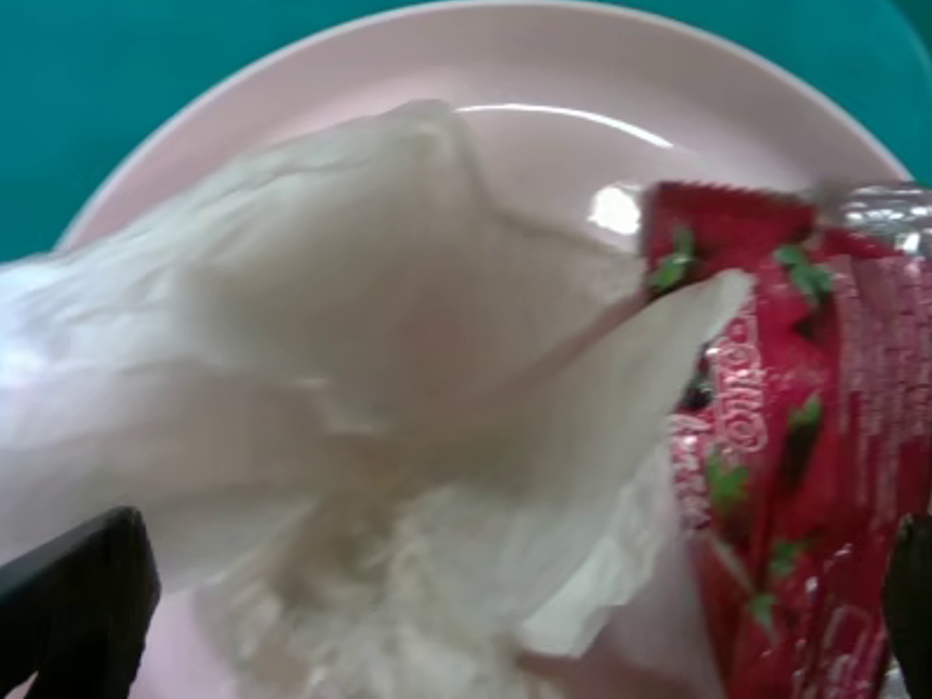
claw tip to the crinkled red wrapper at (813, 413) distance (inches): 2
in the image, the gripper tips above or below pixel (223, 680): above
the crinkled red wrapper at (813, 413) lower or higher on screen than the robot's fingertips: higher
